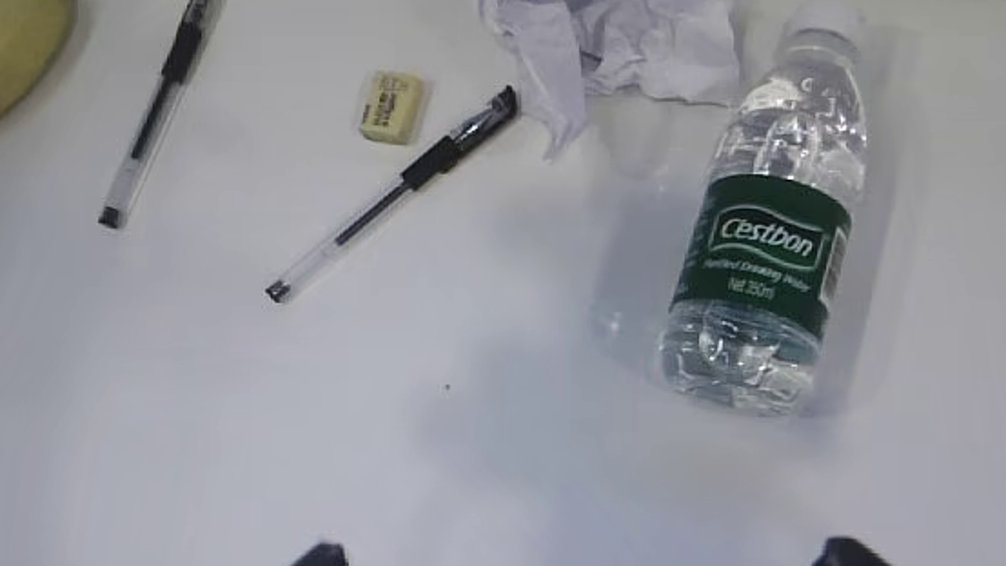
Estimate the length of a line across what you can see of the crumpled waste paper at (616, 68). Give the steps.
Physical size ≈ 10.1 cm
Edge pixels: (516, 68), (739, 68)
Size in the image = 739 - 516 = 223 px
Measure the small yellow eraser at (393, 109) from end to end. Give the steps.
Physical size ≈ 3.5 cm
Edge pixels: (385, 142), (402, 74)
Size in the image = √((402 - 385)² + (142 - 74)²) = 70 px
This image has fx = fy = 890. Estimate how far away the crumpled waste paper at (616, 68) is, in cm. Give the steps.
Depth = focal length · physical size / size in the image = 890 · 10.1 / 223 = 40.3 cm
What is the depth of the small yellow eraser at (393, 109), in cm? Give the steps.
Depth = focal length · physical size / size in the image = 890 · 3.5 / 70 = 44.5 cm
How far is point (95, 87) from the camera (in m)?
0.467
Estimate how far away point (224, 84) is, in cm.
45.6
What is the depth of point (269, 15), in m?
0.463
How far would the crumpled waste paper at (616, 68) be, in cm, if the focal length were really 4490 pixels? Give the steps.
Depth = focal length · physical size / size in the image = 4490 · 10.1 / 223 = 203.4 cm
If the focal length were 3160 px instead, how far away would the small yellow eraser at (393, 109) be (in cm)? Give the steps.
Depth = focal length · physical size / size in the image = 3160 · 3.5 / 70 = 158.0 cm
